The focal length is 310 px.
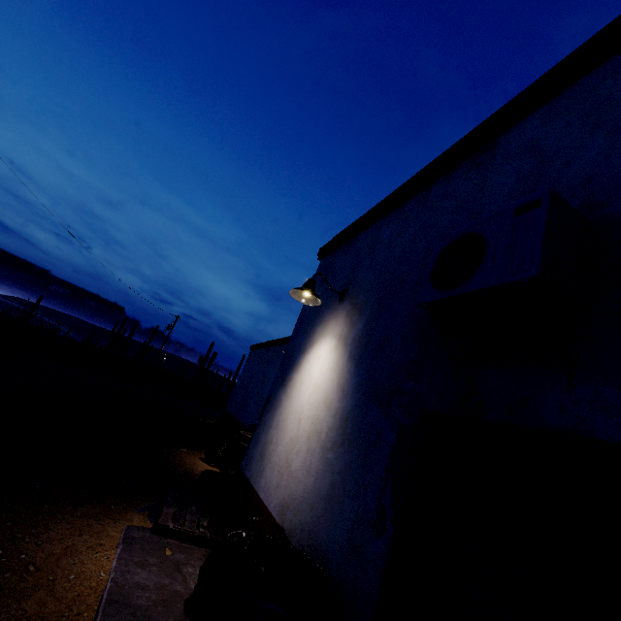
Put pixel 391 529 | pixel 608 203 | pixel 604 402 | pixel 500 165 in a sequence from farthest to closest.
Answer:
pixel 500 165
pixel 391 529
pixel 608 203
pixel 604 402

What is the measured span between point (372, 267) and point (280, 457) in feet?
8.75

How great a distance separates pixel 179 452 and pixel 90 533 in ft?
15.5

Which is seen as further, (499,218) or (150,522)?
(150,522)

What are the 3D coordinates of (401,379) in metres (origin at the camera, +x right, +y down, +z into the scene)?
(0.75, 0.57, 2.56)

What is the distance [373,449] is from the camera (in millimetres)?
2484

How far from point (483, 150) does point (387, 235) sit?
1361 millimetres

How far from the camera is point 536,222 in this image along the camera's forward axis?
1.56 m

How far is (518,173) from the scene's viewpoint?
2436 mm

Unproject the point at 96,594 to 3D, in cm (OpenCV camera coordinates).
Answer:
(-177, 235, 257)

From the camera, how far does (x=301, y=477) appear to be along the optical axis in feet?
10.6

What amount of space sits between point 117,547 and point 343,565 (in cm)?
253

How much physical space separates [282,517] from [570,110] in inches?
170

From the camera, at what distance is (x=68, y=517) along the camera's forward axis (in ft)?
11.3

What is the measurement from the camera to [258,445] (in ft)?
15.5

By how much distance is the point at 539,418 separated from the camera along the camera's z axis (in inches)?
60.6

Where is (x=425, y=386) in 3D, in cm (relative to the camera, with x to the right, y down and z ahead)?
(85, 56, 229)

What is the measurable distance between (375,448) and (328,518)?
0.74 meters

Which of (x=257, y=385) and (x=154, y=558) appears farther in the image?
(x=257, y=385)

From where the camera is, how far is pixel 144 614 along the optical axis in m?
2.52

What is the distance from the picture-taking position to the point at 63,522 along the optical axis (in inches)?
130

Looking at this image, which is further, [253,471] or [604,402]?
[253,471]

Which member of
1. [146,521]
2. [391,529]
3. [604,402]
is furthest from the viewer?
[146,521]
